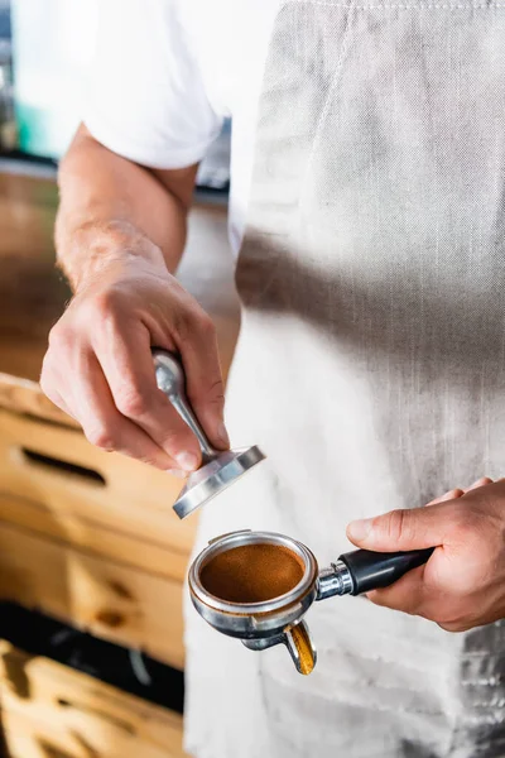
how long the tamper handle seen at <178, 396> is, in cm? Digits only. Answer: 6.8
What is the depth value of the tamper handle seen at <178, 396>, in cm? Digits only. Answer: 69.9
